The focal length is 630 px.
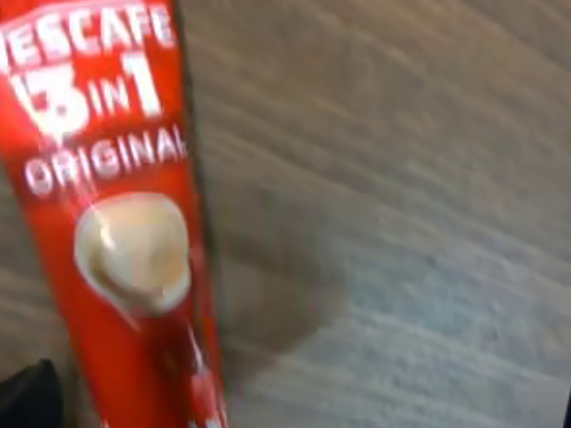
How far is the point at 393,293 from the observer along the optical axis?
12.7cm

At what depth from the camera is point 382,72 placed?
4.78 inches

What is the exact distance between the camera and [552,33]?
137 mm

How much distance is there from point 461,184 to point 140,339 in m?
0.073

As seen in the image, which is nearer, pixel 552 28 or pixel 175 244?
pixel 175 244

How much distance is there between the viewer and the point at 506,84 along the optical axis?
0.133m

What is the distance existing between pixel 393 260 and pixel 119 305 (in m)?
0.056

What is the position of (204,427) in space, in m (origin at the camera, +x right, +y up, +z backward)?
(-0.013, -0.035, -0.107)

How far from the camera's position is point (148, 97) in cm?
9.6

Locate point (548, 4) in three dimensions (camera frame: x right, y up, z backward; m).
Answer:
(0.060, 0.047, -0.136)

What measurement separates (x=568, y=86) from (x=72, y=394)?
4.75 inches

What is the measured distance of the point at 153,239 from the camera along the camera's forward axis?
93mm

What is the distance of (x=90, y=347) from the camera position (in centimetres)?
9.7

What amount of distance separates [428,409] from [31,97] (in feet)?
0.321

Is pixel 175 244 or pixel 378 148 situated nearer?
pixel 175 244

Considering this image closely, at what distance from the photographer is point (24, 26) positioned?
0.291ft

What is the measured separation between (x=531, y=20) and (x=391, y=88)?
0.131 ft

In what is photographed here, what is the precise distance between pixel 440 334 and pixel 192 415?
0.183 ft

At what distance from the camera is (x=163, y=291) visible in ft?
0.313

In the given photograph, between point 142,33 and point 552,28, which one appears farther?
point 552,28

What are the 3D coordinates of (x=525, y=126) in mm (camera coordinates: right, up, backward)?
(54, 19, -136)
